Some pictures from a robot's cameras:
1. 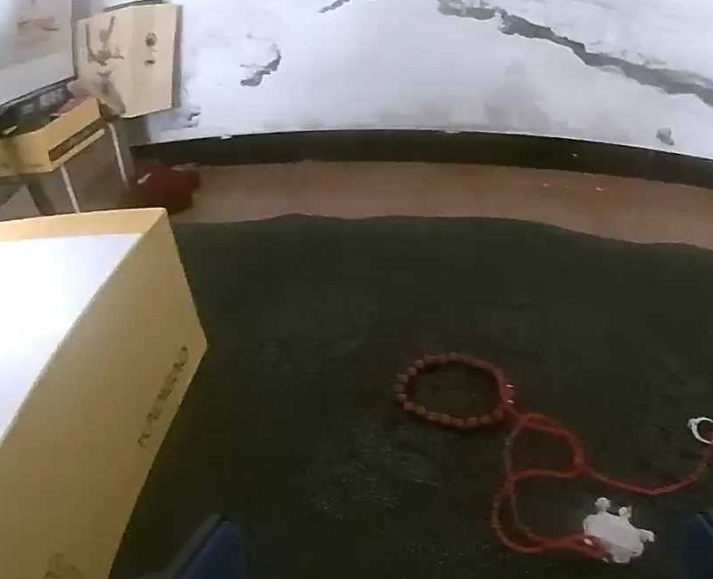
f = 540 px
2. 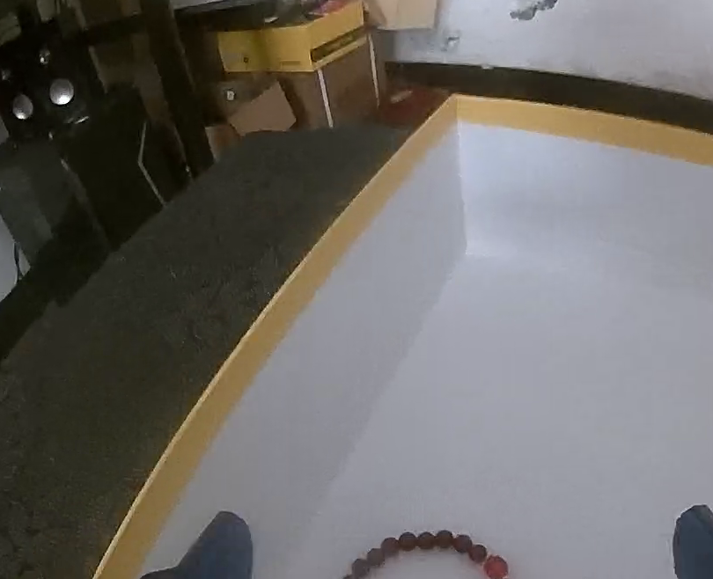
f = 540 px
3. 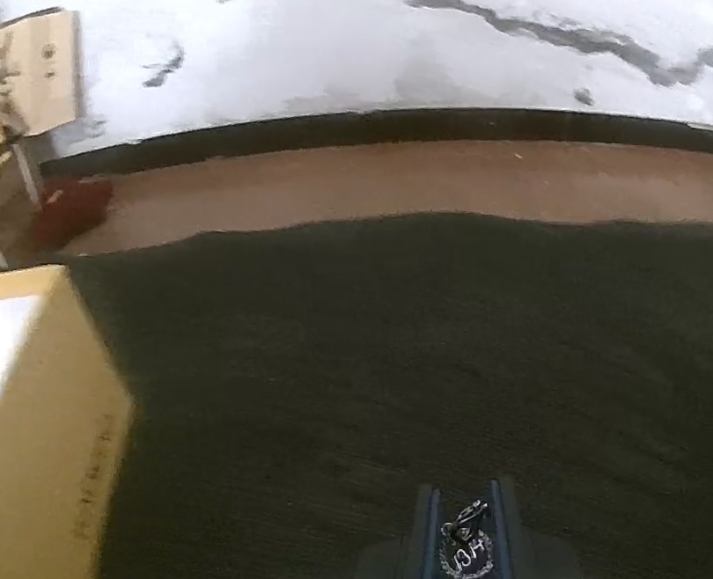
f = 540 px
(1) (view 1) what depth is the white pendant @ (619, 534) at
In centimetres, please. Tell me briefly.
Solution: 21.9 cm.
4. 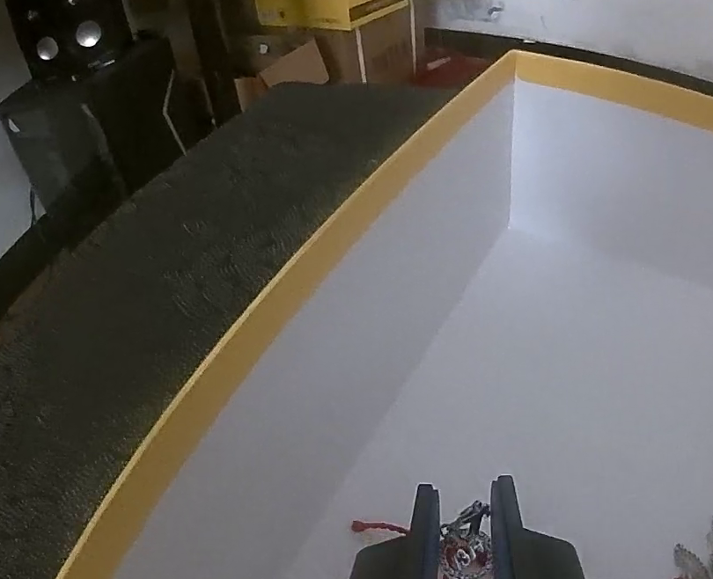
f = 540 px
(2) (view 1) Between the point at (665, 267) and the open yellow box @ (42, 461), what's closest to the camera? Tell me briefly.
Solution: The open yellow box @ (42, 461) is the nearer one.
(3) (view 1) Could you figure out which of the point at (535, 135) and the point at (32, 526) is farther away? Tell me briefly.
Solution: The more distant is the point at (535, 135).
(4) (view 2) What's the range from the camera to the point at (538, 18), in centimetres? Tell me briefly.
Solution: About 133.0 cm from the camera.
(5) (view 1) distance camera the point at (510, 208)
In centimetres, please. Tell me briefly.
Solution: It's 137.9 cm away.
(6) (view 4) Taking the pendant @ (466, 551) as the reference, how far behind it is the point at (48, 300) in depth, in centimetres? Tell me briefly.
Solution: Depth difference is 15.8 cm.
